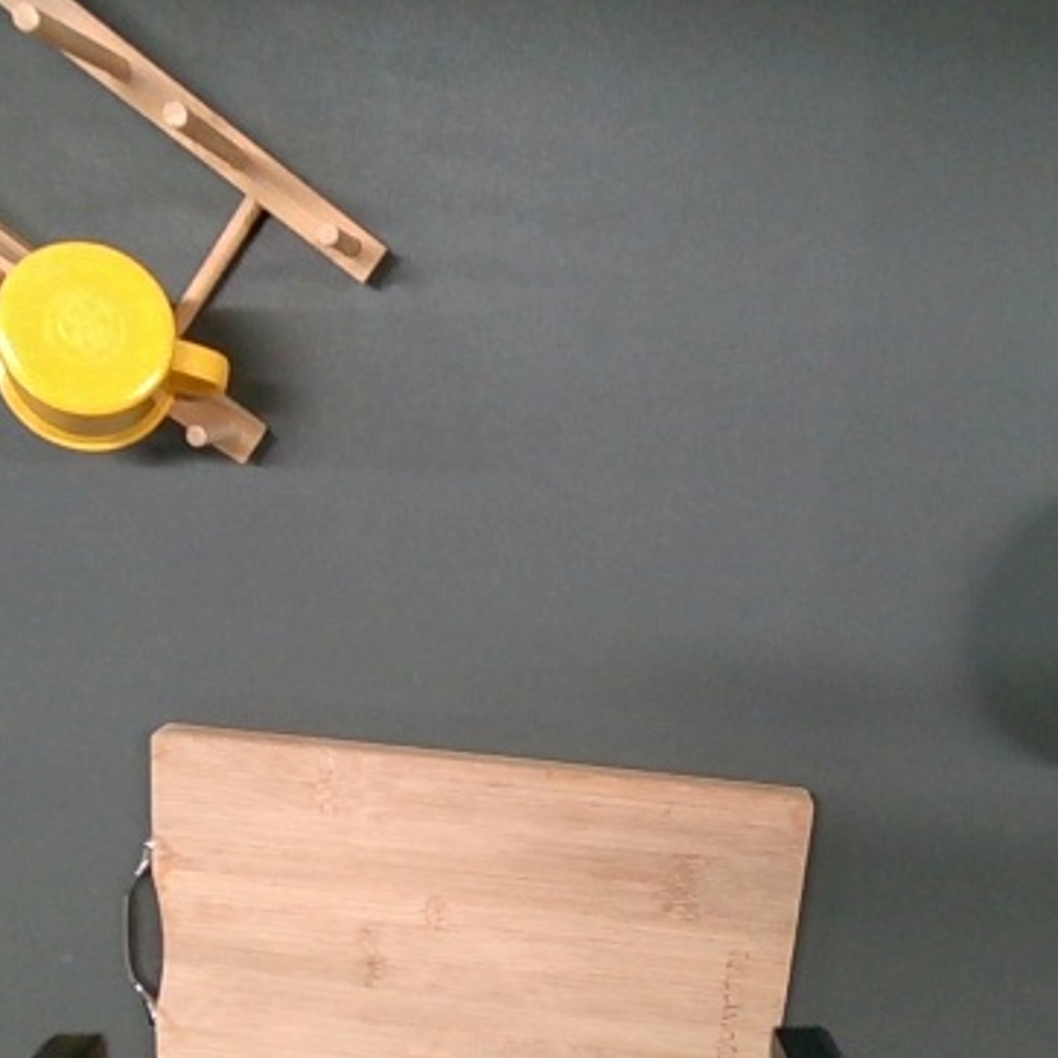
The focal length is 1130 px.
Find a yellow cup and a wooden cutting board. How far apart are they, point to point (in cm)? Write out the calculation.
Yellow cup: at (88, 359), depth ~ 43.2 cm
Wooden cutting board: at (485, 969), depth ~ 57.8 cm
Offset across the image ~ 30.9 cm
Depth offset = 57.8 - 43.2 = 14.6 cm
Straight-line distance = sqrt(offset across the image**2 + depth offset**2) = sqrt(30.9**2 + 14.6**2) = 34.2 cm
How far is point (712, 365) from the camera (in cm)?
51.0
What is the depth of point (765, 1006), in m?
0.57
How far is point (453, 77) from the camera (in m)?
0.49
